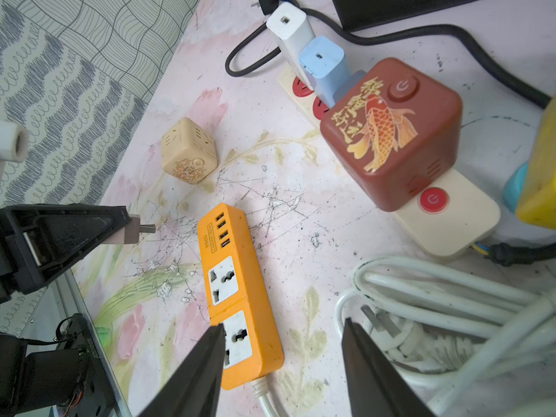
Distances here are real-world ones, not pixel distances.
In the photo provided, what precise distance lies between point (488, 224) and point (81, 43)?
711 millimetres

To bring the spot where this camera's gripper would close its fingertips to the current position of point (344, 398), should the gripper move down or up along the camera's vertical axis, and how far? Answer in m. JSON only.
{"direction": "down", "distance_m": 0.081}

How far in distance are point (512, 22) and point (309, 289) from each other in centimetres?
26.5

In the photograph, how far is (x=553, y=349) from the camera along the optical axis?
115mm

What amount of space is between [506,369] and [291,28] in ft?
0.831

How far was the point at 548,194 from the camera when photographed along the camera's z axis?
8.3 centimetres

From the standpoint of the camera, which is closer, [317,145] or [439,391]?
[439,391]

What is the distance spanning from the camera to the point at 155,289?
0.333 metres

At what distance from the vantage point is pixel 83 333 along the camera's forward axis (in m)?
0.384

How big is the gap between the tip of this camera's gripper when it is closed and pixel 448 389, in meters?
0.103

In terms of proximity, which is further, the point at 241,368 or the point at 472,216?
the point at 241,368

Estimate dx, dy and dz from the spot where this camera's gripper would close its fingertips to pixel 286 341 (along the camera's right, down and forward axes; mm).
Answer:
(6, 61, 113)

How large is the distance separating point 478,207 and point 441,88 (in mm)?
73

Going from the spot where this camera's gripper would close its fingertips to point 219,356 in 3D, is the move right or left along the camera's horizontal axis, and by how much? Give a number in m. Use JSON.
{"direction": "left", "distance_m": 0.024}

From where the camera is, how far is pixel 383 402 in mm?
61

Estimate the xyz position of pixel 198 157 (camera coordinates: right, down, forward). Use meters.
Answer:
(-0.106, -0.063, 0.312)

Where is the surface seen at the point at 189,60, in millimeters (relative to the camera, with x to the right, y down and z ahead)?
(-190, -298, 501)

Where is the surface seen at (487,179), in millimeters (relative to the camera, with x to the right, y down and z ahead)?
(149, -19, 164)

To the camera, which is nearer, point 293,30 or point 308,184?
point 293,30

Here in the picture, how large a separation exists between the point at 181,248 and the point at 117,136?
0.415 m

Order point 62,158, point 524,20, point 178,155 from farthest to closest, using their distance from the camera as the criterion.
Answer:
point 62,158 > point 178,155 > point 524,20

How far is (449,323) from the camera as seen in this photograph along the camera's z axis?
0.132m

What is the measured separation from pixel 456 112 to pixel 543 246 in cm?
9.9

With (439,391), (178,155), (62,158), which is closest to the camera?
(439,391)

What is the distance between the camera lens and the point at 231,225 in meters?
0.244

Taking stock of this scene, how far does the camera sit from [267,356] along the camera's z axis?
7.44 inches

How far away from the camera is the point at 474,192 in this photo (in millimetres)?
142
